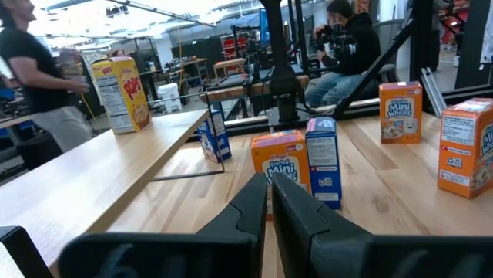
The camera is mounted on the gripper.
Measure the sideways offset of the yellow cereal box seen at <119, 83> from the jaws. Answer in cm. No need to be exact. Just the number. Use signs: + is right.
-22
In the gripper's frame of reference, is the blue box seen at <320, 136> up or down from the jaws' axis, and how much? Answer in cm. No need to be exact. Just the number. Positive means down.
5
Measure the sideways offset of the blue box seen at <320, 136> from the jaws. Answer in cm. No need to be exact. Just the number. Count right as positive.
9
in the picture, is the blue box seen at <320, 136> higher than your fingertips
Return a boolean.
True
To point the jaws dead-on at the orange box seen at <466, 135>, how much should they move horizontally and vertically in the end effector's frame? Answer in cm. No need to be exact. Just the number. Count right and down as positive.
(27, 5)
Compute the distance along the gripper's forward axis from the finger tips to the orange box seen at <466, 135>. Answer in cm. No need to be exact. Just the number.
21
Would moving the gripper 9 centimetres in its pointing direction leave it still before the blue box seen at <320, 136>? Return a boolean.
True
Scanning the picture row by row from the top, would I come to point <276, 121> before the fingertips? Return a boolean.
True
